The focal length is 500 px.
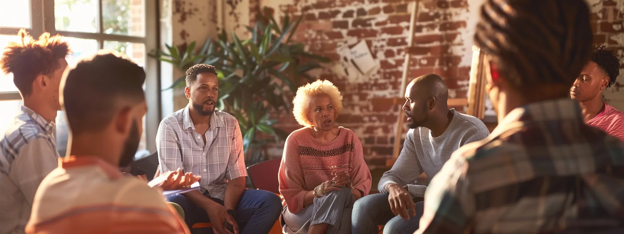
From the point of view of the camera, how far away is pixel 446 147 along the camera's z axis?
2.36 m

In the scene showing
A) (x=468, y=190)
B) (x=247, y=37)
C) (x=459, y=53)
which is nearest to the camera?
(x=468, y=190)

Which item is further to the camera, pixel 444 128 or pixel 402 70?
pixel 402 70

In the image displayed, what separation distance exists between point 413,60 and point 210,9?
192 centimetres

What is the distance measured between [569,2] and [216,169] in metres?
2.26

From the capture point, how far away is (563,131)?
0.88 m

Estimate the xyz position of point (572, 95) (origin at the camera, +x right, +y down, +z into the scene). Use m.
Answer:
(1.38, -0.11, 2.62)

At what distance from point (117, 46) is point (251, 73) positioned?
110cm

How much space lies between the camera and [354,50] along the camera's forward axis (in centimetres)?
423

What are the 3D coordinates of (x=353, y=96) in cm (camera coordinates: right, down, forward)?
(36, -17, 427)

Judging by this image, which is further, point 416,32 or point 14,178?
point 416,32

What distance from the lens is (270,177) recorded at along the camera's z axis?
10.1 ft

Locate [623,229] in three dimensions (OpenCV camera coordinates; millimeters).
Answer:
(539, 195, 861)

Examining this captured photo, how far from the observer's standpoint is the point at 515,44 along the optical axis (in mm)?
879

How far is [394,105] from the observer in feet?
13.6

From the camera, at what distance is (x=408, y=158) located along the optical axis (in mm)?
2506

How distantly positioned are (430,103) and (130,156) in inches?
61.9

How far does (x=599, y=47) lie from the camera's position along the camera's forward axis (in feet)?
8.72

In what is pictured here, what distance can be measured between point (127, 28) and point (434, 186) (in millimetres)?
3702

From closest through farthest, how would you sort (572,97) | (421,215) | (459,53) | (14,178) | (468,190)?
(468,190) < (14,178) < (421,215) < (572,97) < (459,53)

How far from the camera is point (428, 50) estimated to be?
13.0 feet

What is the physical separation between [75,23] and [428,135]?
8.69ft
